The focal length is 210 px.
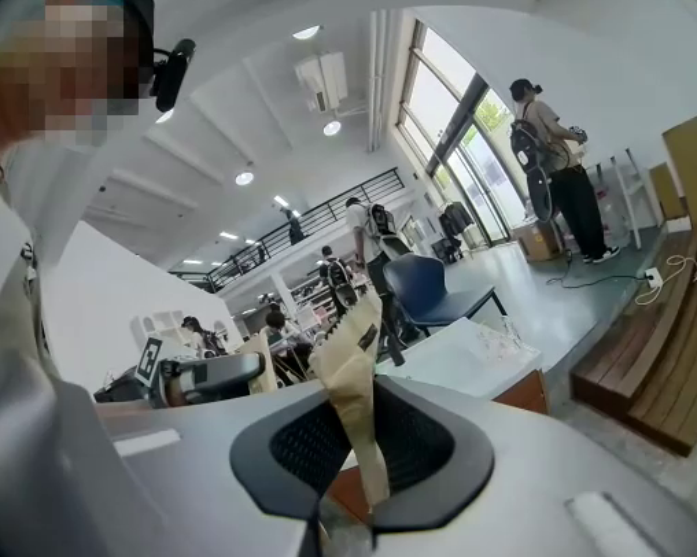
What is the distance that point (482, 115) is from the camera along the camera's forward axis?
2441mm

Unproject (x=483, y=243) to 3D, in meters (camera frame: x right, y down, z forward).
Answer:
(3.110, -0.820, 4.189)

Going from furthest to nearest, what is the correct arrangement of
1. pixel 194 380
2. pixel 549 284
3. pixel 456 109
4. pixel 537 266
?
1. pixel 456 109
2. pixel 537 266
3. pixel 549 284
4. pixel 194 380

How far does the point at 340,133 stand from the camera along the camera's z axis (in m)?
5.88

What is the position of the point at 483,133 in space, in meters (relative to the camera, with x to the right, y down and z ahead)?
(2.197, -2.448, 2.620)

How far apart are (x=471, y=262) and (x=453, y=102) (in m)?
3.16

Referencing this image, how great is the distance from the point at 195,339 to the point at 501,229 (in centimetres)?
582.1

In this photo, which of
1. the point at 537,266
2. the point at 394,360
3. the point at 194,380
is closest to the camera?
the point at 194,380

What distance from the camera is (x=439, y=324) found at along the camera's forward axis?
37.54 inches

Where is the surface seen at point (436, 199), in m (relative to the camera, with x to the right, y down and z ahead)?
(2.310, -2.106, 4.994)

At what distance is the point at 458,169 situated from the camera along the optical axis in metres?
3.84

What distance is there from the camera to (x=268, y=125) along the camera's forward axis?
5053 mm

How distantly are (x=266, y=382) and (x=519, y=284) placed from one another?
2.35m

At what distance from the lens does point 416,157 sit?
509.6cm

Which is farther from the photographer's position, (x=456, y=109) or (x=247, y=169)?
(x=247, y=169)

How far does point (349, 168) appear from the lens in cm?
656.4

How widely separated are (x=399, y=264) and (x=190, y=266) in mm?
9678

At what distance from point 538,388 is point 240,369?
1.854ft

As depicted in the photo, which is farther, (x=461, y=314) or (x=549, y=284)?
(x=549, y=284)

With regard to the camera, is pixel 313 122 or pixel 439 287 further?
pixel 313 122

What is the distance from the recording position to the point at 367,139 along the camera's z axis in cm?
627.8

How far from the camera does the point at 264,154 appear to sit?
5.97 m

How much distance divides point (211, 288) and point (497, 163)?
9033mm
